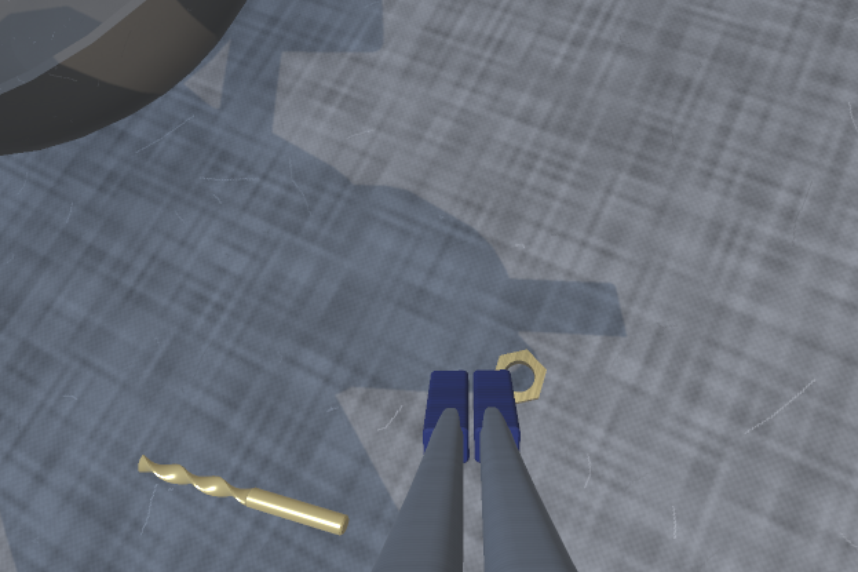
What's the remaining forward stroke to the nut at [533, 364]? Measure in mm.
About 7mm.

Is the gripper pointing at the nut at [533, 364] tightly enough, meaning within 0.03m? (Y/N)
Y.

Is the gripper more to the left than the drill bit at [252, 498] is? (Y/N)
N.

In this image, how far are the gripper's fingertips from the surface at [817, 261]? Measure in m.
About 0.101m.

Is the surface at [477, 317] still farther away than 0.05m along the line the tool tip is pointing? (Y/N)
N.

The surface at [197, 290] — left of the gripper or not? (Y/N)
Y.

